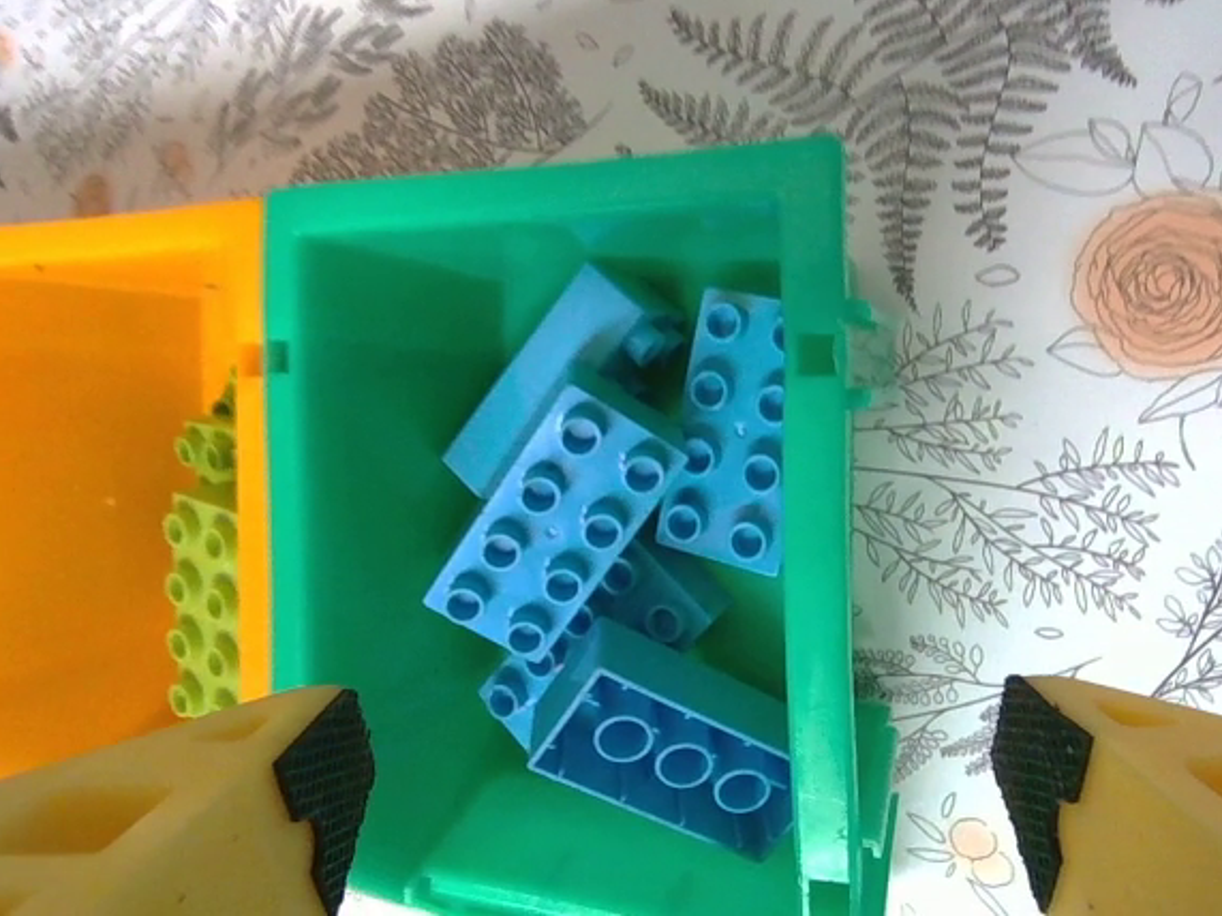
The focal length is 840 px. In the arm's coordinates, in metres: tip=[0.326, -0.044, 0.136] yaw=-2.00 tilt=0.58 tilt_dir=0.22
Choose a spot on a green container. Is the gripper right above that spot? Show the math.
Green container: at (825, 531)
Going straight down, the gripper lands at: (783, 621)
Error right in the image ≈ 0.008 m
Error up in the image ≈ 0.015 m
Image right, in the arm's axes = (cos(yaw), sin(yaw)) = (cos(-2.00), sin(-2.00)) = (-0.416, -0.909)
Image up, in the arm's axes = (-sin(yaw), cos(yaw)) = (0.909, -0.416)
Move = error right × image right + error up × image up = 0.008 × (-0.416, -0.909) + 0.015 × (0.909, -0.416) = (0.010, -0.014) m
Target = tip + move = (0.326, -0.044) + (0.010, -0.014) = (0.336, -0.058) m
Distance to move = √(0.010² + (-0.014)²) = 0.017 m
Lined up (within 0.02 m)? 0.017 < 0.02, so yes
